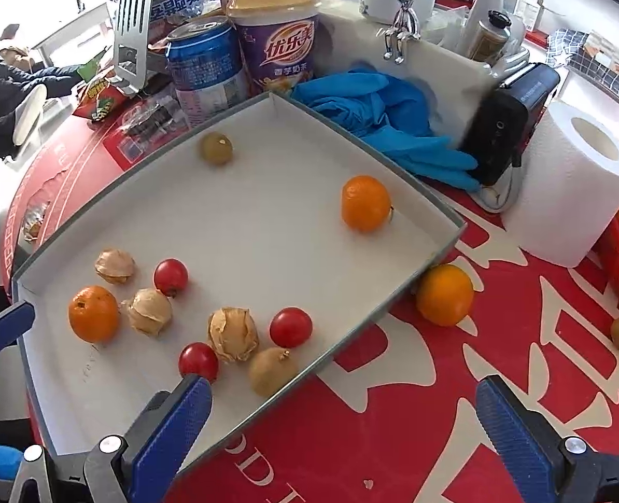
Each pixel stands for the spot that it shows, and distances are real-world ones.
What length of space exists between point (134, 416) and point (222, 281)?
0.348ft

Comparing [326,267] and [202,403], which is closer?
[202,403]

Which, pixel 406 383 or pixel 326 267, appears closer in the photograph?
pixel 406 383

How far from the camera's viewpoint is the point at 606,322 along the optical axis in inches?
6.47

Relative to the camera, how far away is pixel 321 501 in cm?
13.0

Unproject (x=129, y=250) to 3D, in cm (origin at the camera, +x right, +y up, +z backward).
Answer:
(-14.1, 0.4, -22.2)

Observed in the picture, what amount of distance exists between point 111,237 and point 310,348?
7.48 inches

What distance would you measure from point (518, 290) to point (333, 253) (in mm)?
133

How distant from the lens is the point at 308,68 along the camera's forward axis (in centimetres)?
26.3

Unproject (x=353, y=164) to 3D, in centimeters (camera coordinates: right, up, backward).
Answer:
(3.2, 6.7, -23.5)

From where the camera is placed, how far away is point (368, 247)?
209 millimetres

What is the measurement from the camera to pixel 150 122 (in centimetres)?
28.8

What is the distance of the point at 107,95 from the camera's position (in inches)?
13.07

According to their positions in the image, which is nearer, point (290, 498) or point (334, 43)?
point (290, 498)

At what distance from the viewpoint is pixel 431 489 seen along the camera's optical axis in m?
0.127

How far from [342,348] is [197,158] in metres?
0.203

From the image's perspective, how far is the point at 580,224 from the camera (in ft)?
0.516
